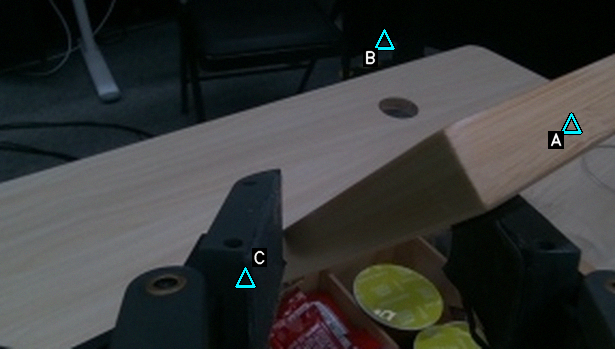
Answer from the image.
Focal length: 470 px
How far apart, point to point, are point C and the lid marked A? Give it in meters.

roughly 0.06m

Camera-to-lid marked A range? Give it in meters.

roughly 0.07m

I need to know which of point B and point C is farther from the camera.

point B

